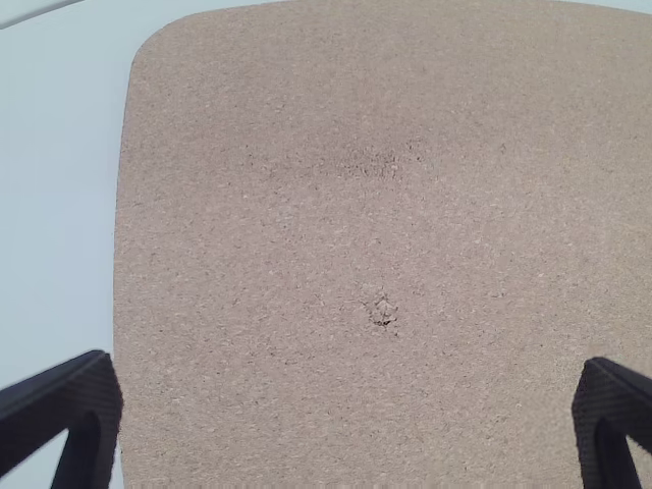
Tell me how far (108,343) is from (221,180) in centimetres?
9.4

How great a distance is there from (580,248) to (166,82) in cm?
23.3

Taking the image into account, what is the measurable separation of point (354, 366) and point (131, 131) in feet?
0.54

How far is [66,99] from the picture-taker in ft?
0.92

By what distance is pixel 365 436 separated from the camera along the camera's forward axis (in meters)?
0.22

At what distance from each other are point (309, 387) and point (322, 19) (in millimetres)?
202

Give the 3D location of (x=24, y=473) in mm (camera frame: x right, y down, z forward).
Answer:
(-160, 107, 208)

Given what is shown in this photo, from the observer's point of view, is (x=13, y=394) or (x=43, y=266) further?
(x=43, y=266)

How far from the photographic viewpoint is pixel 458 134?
0.27m

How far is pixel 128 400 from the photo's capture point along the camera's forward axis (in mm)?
223

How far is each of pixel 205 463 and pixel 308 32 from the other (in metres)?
0.23

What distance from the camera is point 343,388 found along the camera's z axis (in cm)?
22.8

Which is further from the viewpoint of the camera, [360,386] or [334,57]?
[334,57]

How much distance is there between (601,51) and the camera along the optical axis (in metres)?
0.30

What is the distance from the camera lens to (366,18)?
0.30 meters

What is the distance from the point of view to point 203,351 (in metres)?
0.23

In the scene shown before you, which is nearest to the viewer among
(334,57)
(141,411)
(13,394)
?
(13,394)

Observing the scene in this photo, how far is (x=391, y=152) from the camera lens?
0.27m

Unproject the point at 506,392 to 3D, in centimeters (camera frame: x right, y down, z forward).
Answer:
(6.7, 6.0, 22.9)

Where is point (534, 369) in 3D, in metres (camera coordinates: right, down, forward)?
(0.081, 0.050, 0.232)

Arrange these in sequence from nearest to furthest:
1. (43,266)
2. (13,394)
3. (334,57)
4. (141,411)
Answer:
1. (13,394)
2. (141,411)
3. (43,266)
4. (334,57)

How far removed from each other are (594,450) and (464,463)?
0.14 metres

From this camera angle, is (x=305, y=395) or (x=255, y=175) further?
(x=255, y=175)
